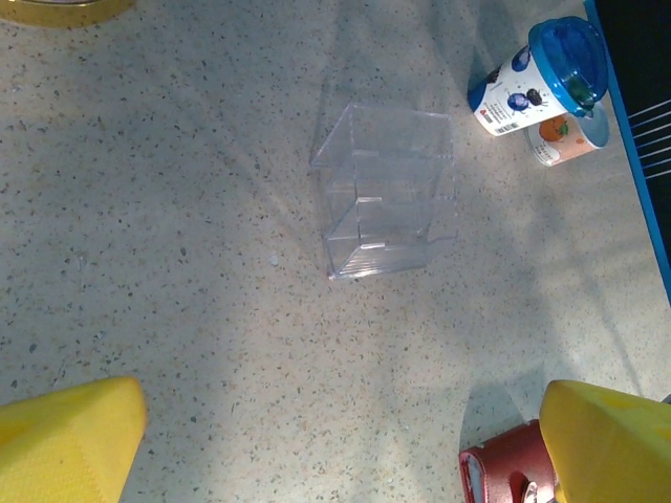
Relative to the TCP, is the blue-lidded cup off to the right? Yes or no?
yes
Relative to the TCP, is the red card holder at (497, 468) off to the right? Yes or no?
yes
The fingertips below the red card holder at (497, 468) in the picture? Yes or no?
No.
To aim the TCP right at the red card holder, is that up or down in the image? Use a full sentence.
To face the red card holder head-on, the arm should shift in its camera frame down.
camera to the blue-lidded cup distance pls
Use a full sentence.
The photo places the blue-lidded cup at a depth of 37.2 centimetres.
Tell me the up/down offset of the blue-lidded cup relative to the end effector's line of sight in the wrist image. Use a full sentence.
From the hand camera's perspective, the blue-lidded cup is offset from the gripper centerline by 4.7 centimetres up.
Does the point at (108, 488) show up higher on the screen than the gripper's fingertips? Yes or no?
No.
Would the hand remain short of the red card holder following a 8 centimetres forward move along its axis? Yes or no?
yes
